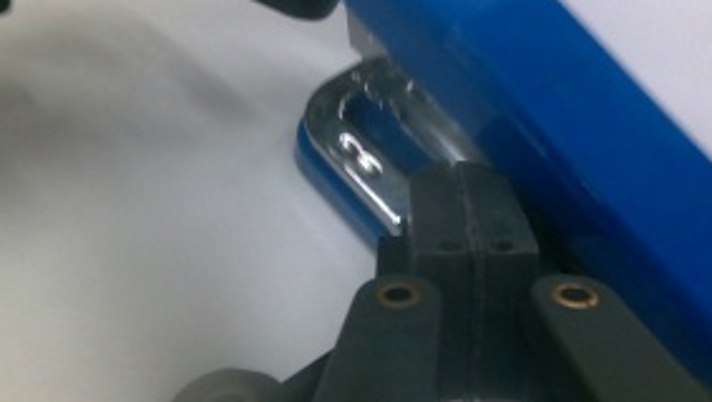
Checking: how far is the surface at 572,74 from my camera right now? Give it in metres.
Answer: 0.087 m.
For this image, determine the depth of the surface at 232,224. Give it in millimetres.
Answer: 138 mm.
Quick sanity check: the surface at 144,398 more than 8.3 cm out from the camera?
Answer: Yes.
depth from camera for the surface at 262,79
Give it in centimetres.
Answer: 16.6 cm.
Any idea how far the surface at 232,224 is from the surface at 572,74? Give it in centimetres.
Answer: 8.8 cm.
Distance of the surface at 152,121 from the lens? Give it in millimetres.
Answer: 161 mm.
